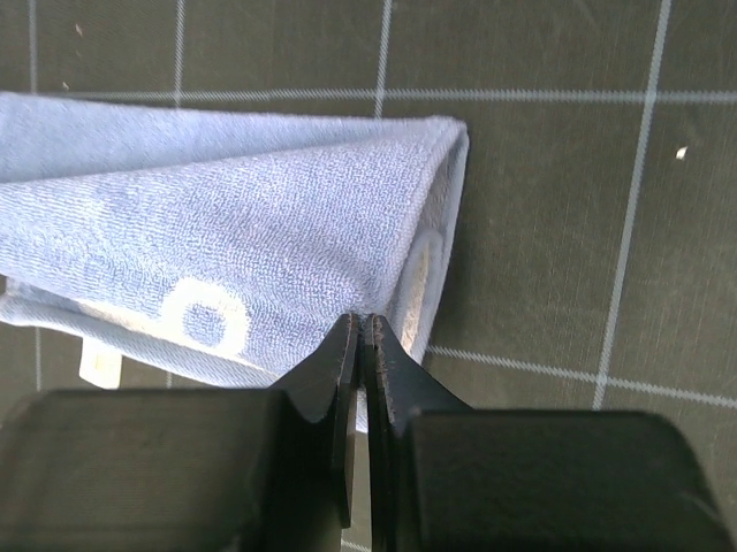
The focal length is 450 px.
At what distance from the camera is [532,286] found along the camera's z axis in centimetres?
18.3

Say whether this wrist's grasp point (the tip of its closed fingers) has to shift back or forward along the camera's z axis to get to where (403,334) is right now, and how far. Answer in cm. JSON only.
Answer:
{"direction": "forward", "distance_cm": 1.9}

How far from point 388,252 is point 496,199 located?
0.06m

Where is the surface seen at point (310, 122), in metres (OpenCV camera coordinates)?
(-0.027, -0.069, 0.203)

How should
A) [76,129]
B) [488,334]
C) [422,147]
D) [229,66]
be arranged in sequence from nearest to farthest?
[422,147] < [488,334] < [229,66] < [76,129]

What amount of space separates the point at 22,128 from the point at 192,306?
17.6 centimetres

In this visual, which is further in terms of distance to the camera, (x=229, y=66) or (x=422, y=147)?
(x=229, y=66)

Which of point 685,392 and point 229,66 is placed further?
point 229,66

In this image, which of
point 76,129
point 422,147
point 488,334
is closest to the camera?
point 422,147

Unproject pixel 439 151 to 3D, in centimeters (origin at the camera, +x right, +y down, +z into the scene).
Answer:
(2.6, -4.7, 16.9)

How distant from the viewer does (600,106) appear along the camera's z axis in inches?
6.62

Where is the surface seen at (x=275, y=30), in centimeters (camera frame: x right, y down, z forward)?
(-4.4, -11.4, 20.8)

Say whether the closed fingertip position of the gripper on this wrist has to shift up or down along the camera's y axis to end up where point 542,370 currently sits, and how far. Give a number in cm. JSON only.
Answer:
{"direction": "down", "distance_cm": 2.1}

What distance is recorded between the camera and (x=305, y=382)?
88mm

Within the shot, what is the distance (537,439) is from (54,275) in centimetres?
21.9

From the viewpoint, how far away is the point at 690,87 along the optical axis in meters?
0.16

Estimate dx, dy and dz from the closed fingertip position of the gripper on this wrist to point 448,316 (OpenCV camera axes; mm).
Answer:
(37, 0, 46)

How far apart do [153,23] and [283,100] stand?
88mm

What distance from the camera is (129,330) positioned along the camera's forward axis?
226 millimetres

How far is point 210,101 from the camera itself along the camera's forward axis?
0.22 metres

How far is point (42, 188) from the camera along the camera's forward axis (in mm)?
192

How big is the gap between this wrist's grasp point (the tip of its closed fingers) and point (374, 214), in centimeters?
4.1

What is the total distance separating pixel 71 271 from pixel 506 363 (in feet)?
0.62

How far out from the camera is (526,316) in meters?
0.18

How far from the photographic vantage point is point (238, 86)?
0.22m

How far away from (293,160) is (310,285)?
51 millimetres

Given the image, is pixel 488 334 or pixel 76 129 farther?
pixel 76 129
